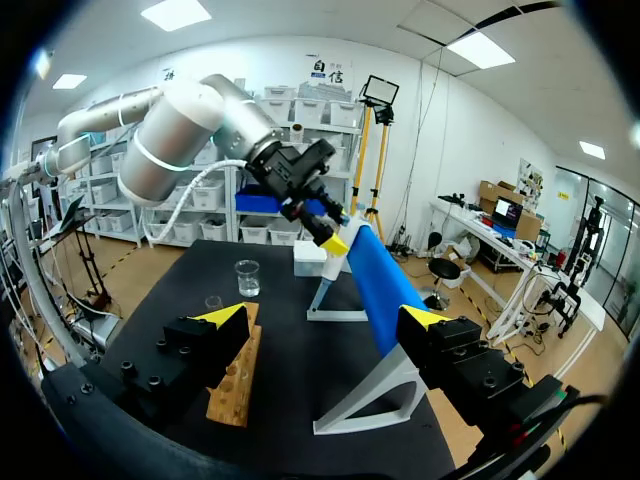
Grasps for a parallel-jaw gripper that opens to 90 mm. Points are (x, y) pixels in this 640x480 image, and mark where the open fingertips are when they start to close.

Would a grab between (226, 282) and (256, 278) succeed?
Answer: No

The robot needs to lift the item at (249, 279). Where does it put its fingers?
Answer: [[232, 276], [263, 274]]

